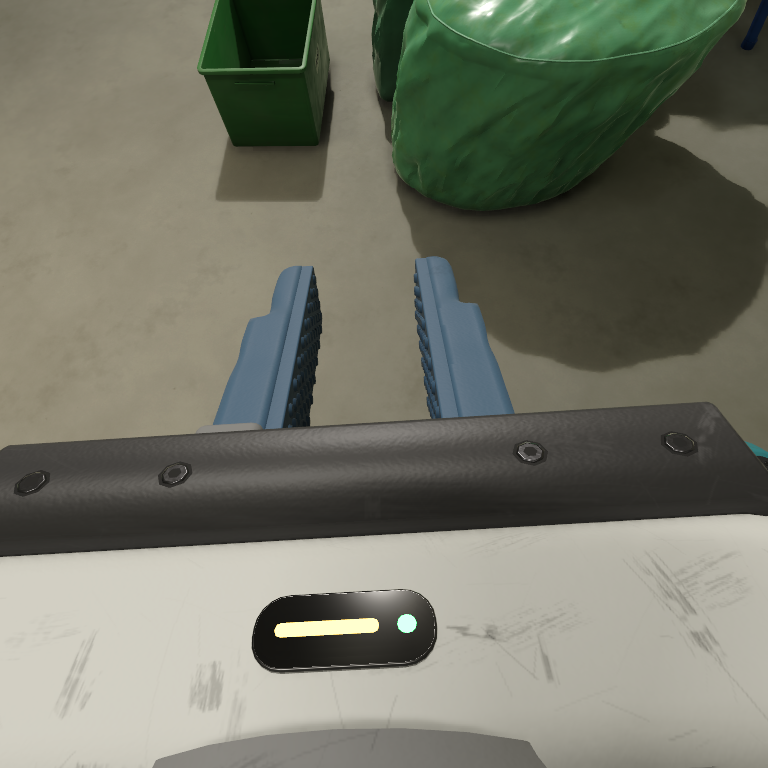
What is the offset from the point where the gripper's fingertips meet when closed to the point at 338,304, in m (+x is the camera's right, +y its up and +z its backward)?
(-0.126, 0.199, -1.317)

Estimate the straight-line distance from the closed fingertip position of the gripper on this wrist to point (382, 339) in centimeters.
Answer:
127.0

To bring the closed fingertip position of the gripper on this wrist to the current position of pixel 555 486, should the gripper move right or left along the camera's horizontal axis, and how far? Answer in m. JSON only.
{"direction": "right", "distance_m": 0.028}

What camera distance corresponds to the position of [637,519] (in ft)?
0.214

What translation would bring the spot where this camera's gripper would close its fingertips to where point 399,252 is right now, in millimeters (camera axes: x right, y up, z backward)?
(52, 363, -1373)

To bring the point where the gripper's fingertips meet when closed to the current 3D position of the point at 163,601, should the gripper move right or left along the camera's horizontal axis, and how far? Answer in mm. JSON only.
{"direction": "left", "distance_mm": 19}

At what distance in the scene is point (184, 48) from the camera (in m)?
1.946

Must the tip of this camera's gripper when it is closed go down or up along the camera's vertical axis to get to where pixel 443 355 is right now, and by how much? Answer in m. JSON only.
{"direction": "down", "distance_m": 0.023}

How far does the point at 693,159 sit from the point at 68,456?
1965 millimetres

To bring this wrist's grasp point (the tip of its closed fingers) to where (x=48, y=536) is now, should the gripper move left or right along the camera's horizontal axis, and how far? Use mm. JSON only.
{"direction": "left", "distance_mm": 38}

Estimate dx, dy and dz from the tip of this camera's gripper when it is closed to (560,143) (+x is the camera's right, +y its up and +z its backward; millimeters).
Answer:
(443, 567, -1112)

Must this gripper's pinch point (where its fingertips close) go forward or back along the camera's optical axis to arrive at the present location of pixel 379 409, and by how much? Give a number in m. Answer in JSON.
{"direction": "forward", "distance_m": 1.188}

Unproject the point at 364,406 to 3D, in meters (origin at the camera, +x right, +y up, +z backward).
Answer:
(-0.051, -0.059, -1.355)

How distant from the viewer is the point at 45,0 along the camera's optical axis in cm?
211.2

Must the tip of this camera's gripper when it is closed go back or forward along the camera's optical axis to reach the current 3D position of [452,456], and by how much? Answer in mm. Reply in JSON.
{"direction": "back", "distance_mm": 89}

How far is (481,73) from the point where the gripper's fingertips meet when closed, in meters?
1.227

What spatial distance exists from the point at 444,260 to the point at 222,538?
0.109 m

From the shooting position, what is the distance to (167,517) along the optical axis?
0.067m

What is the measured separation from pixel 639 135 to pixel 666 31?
0.608 metres

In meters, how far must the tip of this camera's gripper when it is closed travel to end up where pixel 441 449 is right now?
0.097
